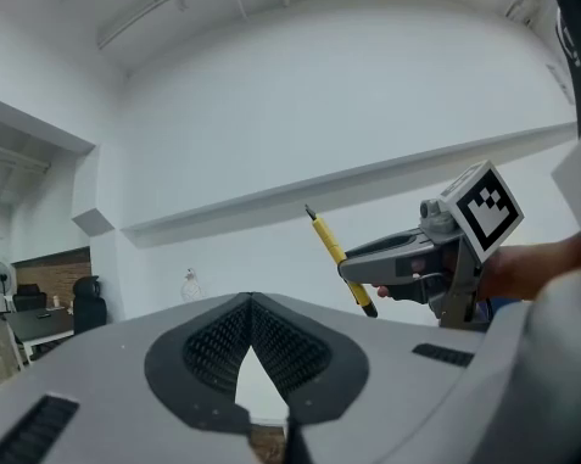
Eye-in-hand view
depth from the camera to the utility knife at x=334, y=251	22 centimeters.
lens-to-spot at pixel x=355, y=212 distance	98 centimeters.
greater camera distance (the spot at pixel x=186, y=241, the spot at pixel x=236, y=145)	The spot at pixel x=186, y=241.
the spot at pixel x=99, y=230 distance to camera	90 centimeters.
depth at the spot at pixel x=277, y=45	88 centimeters.
